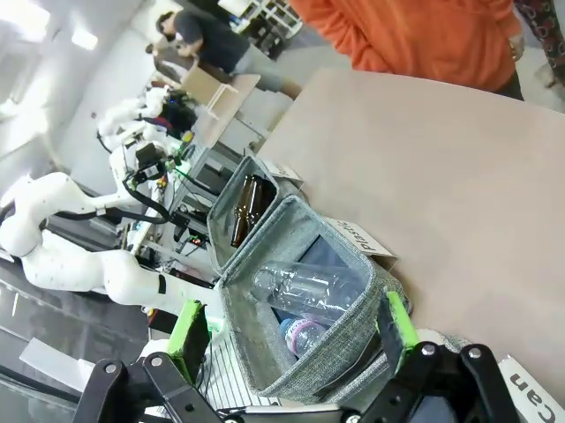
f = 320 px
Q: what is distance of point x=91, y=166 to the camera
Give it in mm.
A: 4734
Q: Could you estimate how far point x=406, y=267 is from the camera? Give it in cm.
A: 41.2
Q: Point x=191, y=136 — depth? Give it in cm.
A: 248.0
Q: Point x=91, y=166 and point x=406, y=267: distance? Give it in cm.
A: 560.3
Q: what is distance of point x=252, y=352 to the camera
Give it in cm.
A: 44.9
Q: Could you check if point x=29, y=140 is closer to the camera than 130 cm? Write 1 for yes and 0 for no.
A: 0
